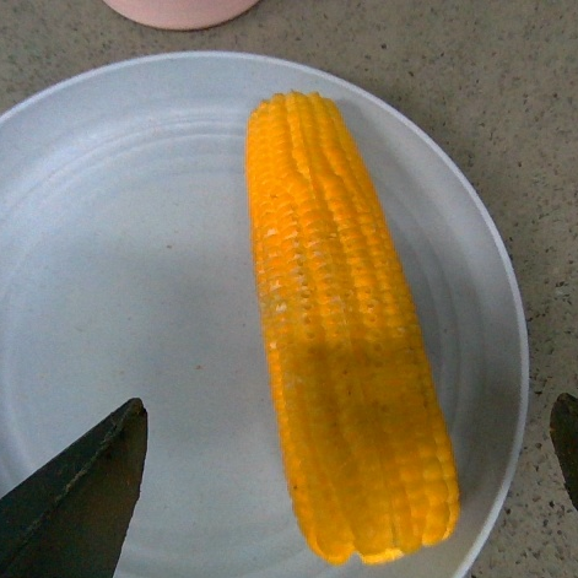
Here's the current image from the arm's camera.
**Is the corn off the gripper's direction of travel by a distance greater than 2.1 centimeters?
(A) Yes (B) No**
A

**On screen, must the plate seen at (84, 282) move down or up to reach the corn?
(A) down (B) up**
A

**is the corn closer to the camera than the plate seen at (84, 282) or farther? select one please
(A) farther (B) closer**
B

